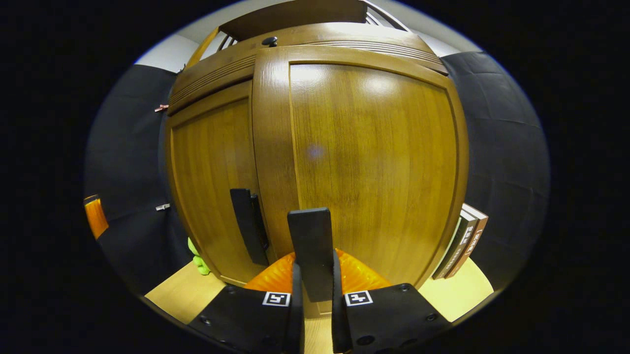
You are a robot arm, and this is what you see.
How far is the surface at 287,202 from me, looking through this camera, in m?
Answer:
around 0.147 metres
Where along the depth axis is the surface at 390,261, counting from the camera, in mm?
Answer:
around 200 millimetres
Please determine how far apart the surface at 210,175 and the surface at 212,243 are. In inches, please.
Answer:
around 7.2 inches
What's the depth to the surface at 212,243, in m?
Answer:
around 0.269 metres
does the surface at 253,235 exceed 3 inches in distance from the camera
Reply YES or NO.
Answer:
YES
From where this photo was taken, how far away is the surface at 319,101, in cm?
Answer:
around 14.1 centimetres
